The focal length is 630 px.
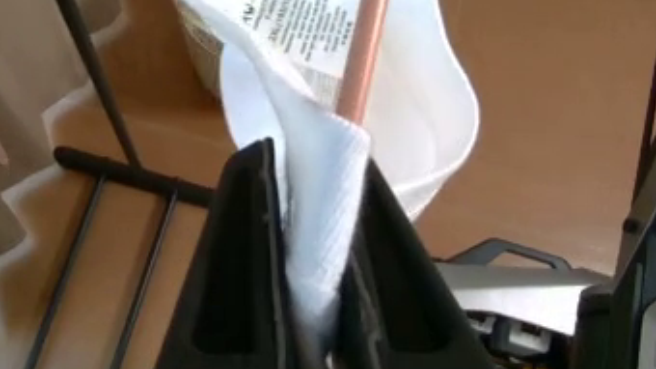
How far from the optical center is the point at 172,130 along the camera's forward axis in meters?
1.403

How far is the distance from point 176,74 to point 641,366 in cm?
122.1

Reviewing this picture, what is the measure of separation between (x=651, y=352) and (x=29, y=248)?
118.6 cm

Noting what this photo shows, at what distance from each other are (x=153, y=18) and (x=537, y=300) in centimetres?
105.4

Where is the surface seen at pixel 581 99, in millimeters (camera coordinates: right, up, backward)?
(587, 201, -1571)

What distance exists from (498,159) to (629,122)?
330mm

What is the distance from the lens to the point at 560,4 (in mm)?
1658

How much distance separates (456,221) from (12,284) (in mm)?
962

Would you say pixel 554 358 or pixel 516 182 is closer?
pixel 554 358

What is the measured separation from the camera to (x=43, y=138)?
128.0 cm

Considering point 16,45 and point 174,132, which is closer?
point 16,45

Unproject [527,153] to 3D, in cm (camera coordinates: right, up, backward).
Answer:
(44.5, 7.1, -150.6)

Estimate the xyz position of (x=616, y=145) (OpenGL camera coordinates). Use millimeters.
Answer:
(652, 89, -1541)

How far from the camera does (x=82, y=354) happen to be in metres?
1.214

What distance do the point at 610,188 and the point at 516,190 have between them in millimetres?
216

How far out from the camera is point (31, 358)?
119.6 centimetres

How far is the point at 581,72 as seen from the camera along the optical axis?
1.596 metres

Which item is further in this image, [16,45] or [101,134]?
[101,134]

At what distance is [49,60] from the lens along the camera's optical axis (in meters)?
1.208

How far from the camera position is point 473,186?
1464 millimetres

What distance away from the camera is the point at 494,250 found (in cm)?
116.9
